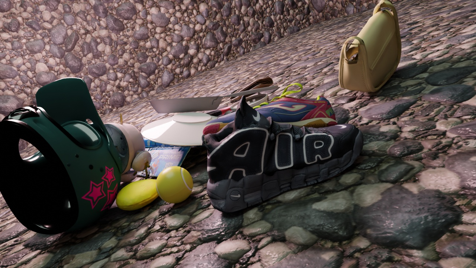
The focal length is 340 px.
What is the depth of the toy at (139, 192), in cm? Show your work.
Edge pixels: (116, 201), (156, 189)
True size ≈ 8.3 cm
Size in the image = √((156 − 116)² + (201 − 189)²) = 42 px
Depth = focal length × true size ÷ size in the image = 340 × 8.3 ÷ 42 = 67.2 cm
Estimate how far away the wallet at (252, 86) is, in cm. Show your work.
Edge pixels: (230, 99), (272, 78)
True size ≈ 12.9 cm
Size in the image = √((272 − 230)² + (99 − 78)²) = 47 px
Depth = focal length × true size ÷ size in the image = 340 × 12.9 ÷ 47 = 93.3 cm
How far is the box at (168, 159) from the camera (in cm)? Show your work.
Edge pixels: (143, 138), (200, 147)
True size ≈ 14.2 cm
Size in the image = √((200 − 143)² + (147 − 138)²) = 58 px
Depth = focal length × true size ÷ size in the image = 340 × 14.2 ÷ 58 = 83.2 cm
